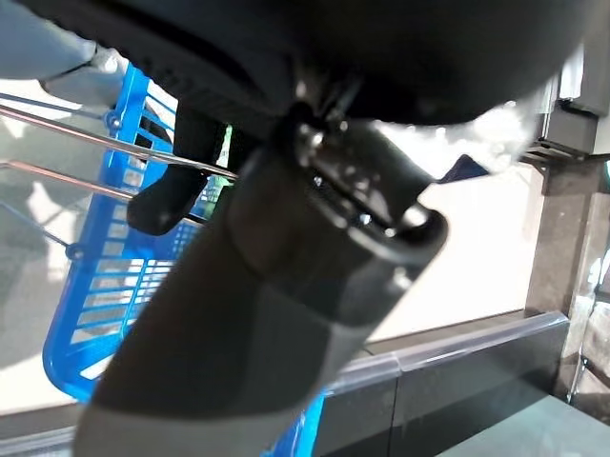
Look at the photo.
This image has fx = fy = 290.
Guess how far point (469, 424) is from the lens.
79.7 cm, roughly.
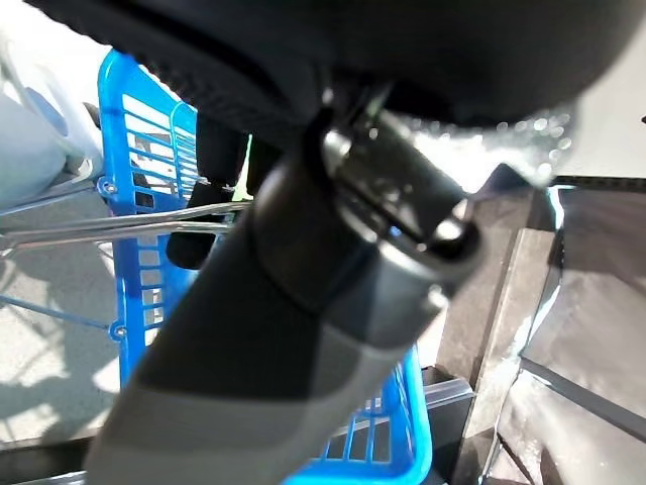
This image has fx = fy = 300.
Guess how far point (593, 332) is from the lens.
75.1 cm, roughly.
